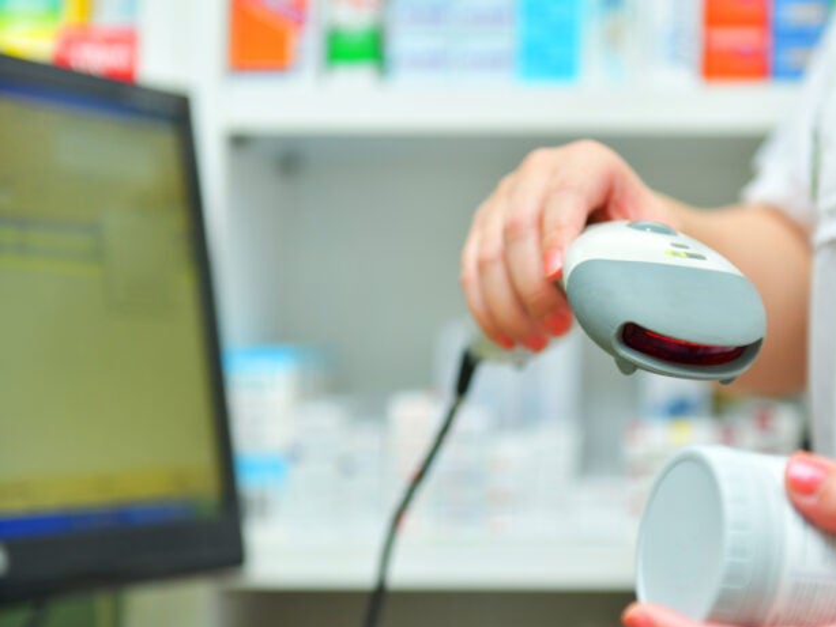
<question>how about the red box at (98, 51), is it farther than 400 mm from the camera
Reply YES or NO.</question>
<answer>YES</answer>
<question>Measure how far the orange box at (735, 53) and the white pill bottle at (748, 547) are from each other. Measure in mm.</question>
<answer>That's roughly 540 mm.</answer>
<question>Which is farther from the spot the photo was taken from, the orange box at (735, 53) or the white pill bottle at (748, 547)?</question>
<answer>The orange box is the farther one.</answer>
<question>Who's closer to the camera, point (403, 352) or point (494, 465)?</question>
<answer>Point (494, 465) is nearer.</answer>
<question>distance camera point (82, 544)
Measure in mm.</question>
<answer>Around 792 mm.</answer>
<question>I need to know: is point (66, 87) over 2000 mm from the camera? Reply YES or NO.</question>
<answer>NO</answer>
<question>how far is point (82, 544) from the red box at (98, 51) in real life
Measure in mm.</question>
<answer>About 348 mm, straight-line.</answer>
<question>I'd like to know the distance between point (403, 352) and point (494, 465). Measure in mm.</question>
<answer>They're about 215 mm apart.</answer>
